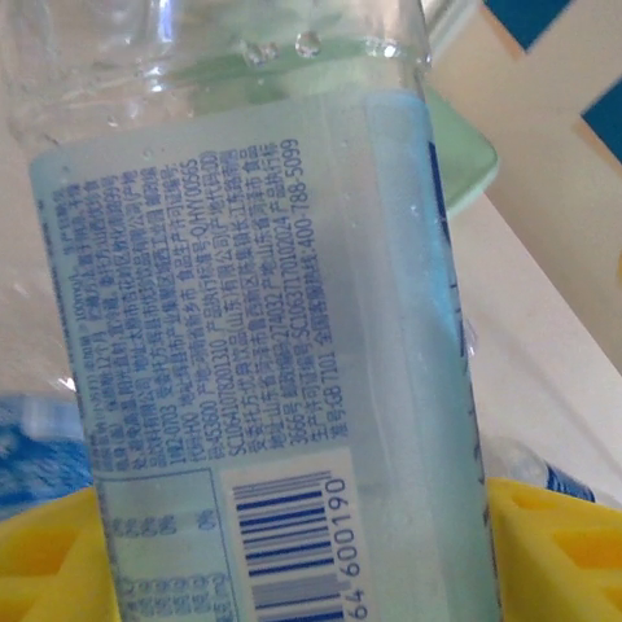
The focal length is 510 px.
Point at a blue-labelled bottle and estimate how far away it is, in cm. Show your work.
Location: (236, 178)
Opposite edges: (66, 334), (456, 284)
Size in the image = sqrt((456 - 66)^2 + (334 - 284)^2) = 393 px
Real size ≈ 4.7 cm
Depth = focal length * real size / size in the image = 510 * 4.7 / 393 = 6.1 cm
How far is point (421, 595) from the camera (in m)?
0.057
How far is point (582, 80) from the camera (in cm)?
61.8
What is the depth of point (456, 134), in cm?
50.0
